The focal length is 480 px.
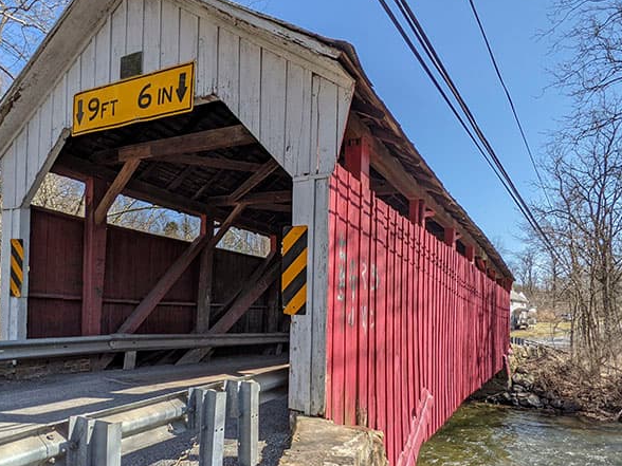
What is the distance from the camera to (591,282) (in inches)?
617

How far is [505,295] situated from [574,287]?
105 inches

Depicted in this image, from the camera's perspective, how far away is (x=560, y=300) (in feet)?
62.0

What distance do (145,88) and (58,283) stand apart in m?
2.65

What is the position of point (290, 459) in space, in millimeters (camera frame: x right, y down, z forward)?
(-105, 1143, 2383)

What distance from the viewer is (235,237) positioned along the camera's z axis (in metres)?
19.9

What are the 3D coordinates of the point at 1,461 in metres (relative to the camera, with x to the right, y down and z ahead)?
(-0.94, 0.69, 1.38)

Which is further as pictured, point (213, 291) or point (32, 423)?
point (213, 291)

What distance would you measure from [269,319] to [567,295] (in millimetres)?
12497

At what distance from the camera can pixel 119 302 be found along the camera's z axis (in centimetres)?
612

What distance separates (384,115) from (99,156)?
3.57 m

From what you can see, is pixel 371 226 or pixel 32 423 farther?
pixel 371 226

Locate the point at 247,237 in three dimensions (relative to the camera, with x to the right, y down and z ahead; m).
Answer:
(-2.81, 0.20, 20.88)

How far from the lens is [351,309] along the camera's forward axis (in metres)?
3.68

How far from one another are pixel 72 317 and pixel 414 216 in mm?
4261

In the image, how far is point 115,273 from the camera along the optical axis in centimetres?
612

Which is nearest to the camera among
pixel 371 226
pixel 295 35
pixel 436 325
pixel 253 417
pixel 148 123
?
pixel 253 417

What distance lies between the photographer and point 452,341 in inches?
301

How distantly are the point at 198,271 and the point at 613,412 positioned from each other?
32.0 ft

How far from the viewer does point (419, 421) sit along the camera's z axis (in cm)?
560

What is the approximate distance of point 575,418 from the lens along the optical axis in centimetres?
1095

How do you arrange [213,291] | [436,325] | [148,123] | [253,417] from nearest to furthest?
[253,417], [148,123], [436,325], [213,291]

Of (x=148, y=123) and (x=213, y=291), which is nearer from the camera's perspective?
(x=148, y=123)
